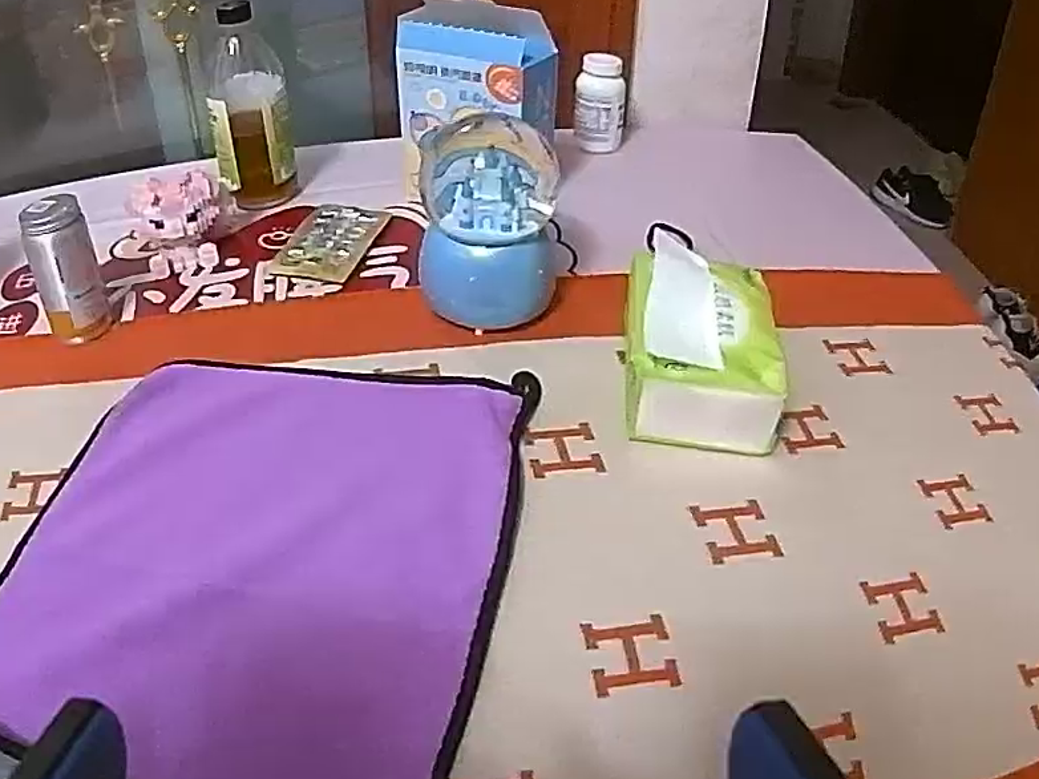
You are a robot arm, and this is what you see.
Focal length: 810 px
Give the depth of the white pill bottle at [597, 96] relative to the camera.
74.2 cm
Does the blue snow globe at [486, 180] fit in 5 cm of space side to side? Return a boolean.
False
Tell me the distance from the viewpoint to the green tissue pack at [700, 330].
49.0 cm
